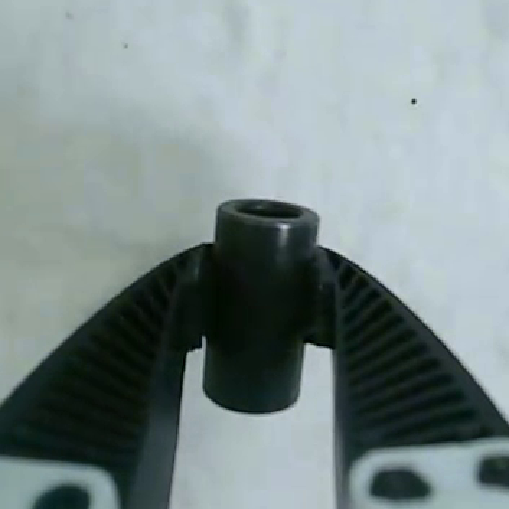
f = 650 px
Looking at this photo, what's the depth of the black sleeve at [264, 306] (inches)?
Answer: Its depth is about 4.7 in.
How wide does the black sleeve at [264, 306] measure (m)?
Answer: 0.021 m
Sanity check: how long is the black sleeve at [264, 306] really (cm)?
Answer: I'd say 4.1 cm.
